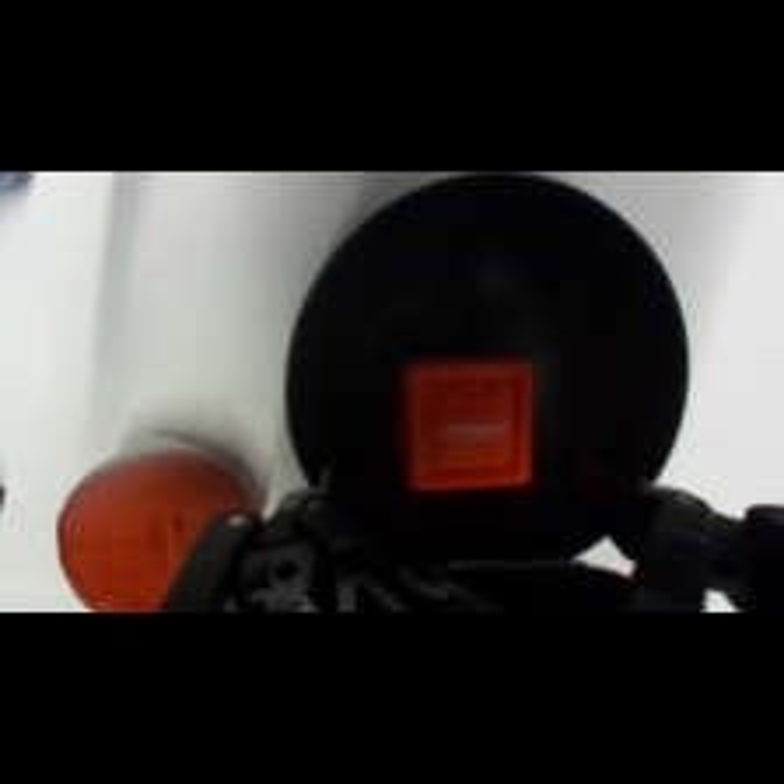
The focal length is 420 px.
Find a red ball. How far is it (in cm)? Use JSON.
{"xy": [141, 526], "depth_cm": 16.6}
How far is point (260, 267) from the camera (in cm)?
21.9
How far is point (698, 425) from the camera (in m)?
0.257
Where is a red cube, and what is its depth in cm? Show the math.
Position in the image: (463, 428)
Edges: (465, 362), (465, 488)
Apparent size = 488 − 362 = 126 px
Physical size ≈ 5.4 cm
Depth = focal length × physical size / apparent size = 420 × 5.4 / 126 = 18.0 cm
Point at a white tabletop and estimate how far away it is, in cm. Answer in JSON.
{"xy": [176, 299], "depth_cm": 21.6}
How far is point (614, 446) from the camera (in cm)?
20.7
